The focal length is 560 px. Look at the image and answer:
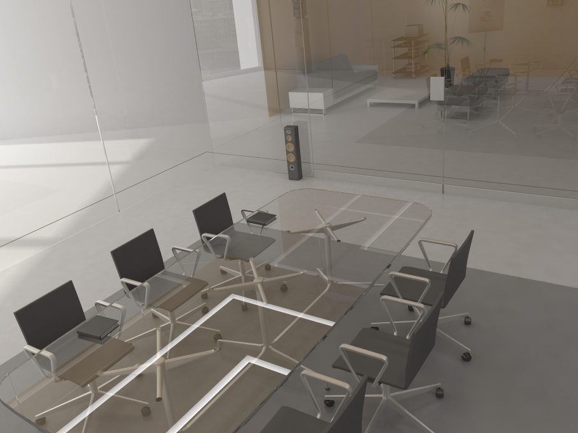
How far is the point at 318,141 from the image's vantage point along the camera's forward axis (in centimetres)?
713

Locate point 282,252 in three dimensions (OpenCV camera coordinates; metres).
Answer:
(-0.05, 0.25, 3.91)

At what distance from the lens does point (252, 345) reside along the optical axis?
296cm

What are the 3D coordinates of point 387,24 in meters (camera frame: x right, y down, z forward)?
(1.06, -2.07, 6.08)

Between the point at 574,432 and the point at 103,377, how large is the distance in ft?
8.44

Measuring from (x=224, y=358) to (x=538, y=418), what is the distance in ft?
6.11

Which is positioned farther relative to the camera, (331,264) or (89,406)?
(331,264)

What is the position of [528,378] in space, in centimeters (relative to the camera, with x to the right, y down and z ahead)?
(151, 102, 358)

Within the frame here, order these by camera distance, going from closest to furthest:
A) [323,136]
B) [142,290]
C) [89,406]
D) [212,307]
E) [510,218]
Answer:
[89,406], [212,307], [142,290], [510,218], [323,136]

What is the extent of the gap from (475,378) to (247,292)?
1.56 m

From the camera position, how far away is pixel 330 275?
11.7 ft

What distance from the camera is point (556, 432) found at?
3.17 meters

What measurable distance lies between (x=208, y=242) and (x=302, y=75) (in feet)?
11.2

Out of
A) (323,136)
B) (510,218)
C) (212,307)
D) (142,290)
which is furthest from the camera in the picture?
(323,136)

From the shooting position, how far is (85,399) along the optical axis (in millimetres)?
2684

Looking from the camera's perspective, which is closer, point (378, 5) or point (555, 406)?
point (555, 406)

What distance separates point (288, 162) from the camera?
7299 mm

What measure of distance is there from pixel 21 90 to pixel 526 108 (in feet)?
16.6

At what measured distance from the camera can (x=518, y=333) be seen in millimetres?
4013

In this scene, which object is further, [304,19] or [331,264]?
[304,19]

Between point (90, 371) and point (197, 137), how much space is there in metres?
5.39

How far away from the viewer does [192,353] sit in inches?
116

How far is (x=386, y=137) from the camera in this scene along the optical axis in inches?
260
